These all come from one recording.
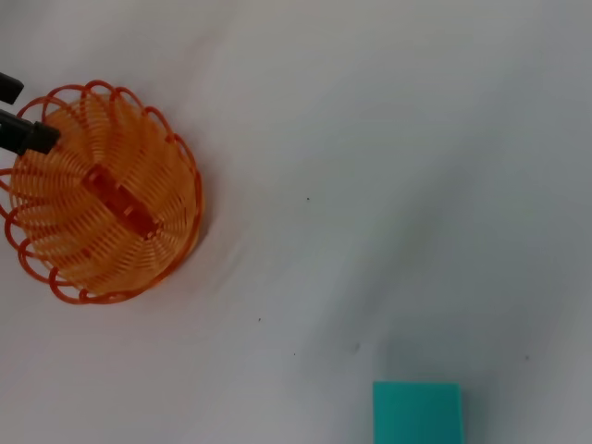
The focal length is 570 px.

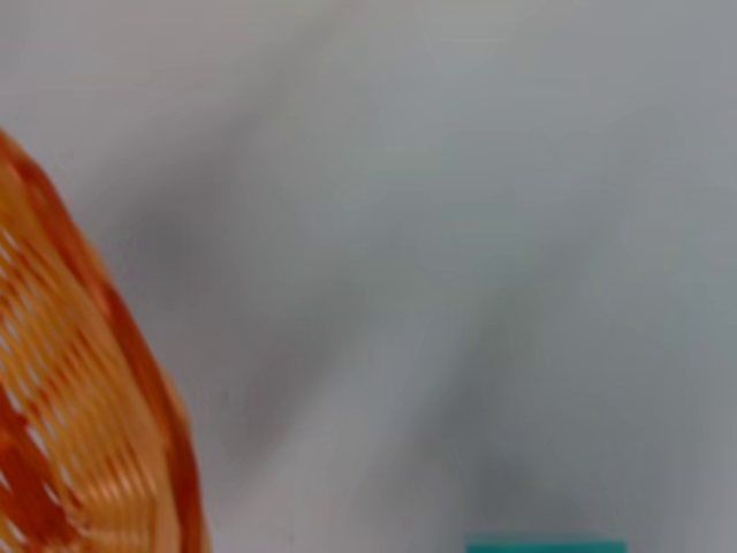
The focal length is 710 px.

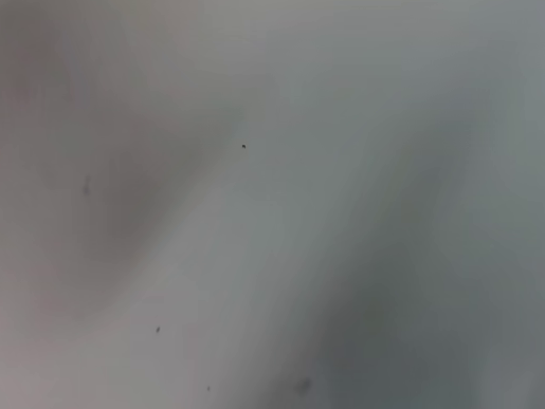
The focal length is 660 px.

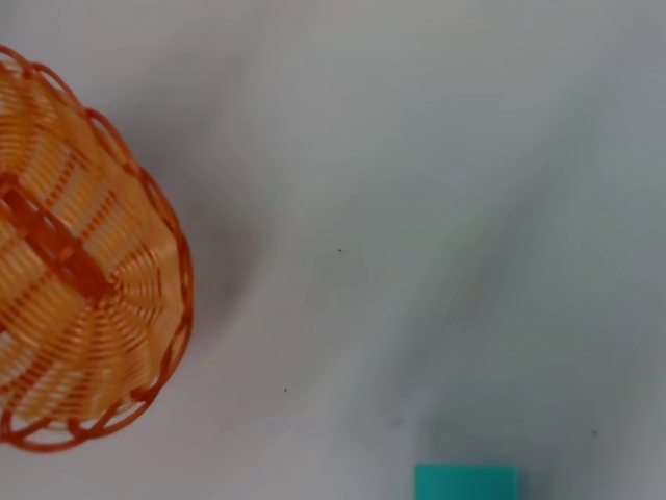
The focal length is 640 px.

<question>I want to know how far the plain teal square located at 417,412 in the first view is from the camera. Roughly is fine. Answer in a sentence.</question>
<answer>The distance from the camera to the plain teal square located at 417,412 in the first view is 28 cm.</answer>
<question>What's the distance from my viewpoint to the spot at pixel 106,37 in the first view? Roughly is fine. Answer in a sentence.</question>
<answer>From where the picture was taken, the spot at pixel 106,37 in the first view is about 42 cm away.</answer>
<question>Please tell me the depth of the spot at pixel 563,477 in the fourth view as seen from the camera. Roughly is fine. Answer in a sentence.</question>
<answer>The distance between the lens and the spot at pixel 563,477 in the fourth view is 31 cm.</answer>
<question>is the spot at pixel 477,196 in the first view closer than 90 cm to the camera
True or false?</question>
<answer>True.</answer>
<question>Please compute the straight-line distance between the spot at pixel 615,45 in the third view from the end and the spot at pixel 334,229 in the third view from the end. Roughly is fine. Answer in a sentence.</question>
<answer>The segment joining the spot at pixel 615,45 in the third view from the end and the spot at pixel 334,229 in the third view from the end has a length of 16 cm.</answer>
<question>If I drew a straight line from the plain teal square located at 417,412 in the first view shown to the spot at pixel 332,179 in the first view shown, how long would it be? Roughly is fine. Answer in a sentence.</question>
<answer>Taking depth into account, the plain teal square located at 417,412 in the first view shown and the spot at pixel 332,179 in the first view shown are 15 cm apart.</answer>
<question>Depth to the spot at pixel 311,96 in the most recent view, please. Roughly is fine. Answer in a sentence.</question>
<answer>The range from the camera to the spot at pixel 311,96 in the most recent view is 38 cm.</answer>
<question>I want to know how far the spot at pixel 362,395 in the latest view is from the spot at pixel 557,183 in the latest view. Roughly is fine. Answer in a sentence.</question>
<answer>The 3D distance between the spot at pixel 362,395 in the latest view and the spot at pixel 557,183 in the latest view comes to 15 cm.</answer>
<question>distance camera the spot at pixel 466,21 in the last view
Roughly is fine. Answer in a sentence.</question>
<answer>The distance from the camera to the spot at pixel 466,21 in the last view is 37 cm.</answer>
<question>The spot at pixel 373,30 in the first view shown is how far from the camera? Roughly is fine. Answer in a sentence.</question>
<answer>The spot at pixel 373,30 in the first view shown sits 37 cm from the camera.</answer>
